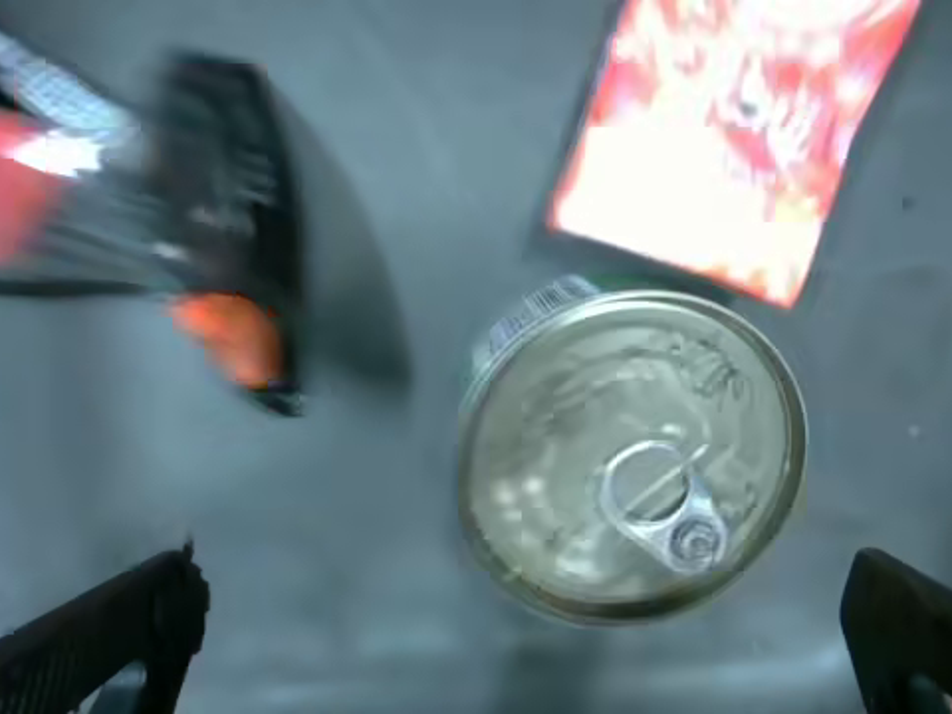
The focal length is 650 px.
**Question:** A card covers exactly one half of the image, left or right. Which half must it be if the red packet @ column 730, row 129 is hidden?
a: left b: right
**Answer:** b

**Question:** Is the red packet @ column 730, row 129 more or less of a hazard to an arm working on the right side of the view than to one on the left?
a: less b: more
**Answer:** b

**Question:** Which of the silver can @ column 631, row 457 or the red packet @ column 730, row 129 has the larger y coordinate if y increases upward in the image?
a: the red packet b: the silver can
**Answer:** a

